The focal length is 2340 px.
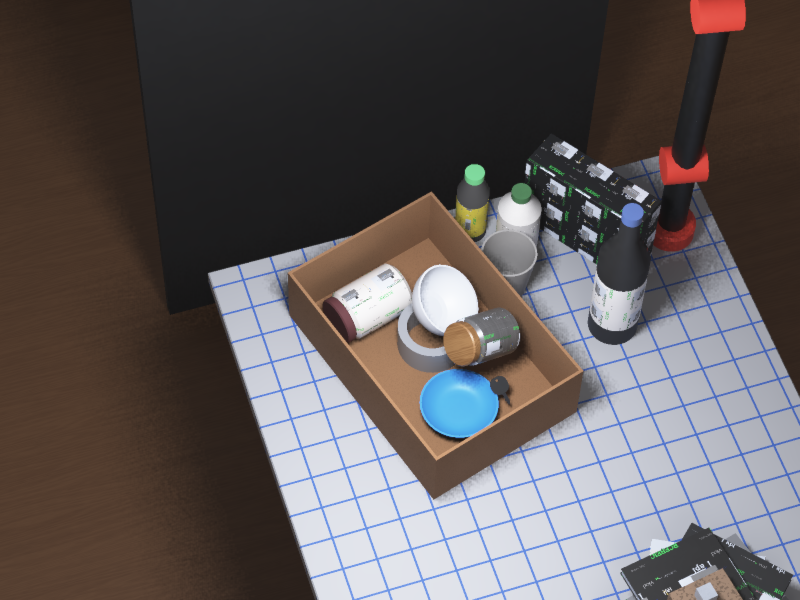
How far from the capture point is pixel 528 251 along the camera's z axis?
353.6 cm

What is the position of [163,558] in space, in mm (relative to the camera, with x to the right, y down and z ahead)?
(-410, 448, 4049)

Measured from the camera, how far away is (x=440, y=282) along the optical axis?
349.4 centimetres

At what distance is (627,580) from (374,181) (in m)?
1.141

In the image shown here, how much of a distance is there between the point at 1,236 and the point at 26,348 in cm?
25.4

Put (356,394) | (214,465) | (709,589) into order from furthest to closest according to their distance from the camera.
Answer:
(214,465)
(356,394)
(709,589)

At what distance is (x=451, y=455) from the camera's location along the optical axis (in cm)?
330.8

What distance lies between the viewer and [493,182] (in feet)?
14.075

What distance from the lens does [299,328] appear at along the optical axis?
3.540 m

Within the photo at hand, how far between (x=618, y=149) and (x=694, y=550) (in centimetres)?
140.5

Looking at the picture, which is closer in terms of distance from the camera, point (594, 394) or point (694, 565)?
point (694, 565)

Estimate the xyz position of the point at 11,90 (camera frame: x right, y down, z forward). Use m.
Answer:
(-0.761, -0.410, 4.581)

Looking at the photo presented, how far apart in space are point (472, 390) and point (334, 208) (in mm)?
807

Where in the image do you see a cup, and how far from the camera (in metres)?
[512,256], 3.570 metres

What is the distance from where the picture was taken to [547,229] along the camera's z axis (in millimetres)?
3631

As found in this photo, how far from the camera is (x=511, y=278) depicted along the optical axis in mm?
3490

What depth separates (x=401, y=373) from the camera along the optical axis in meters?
3.498

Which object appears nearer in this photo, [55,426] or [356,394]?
[356,394]
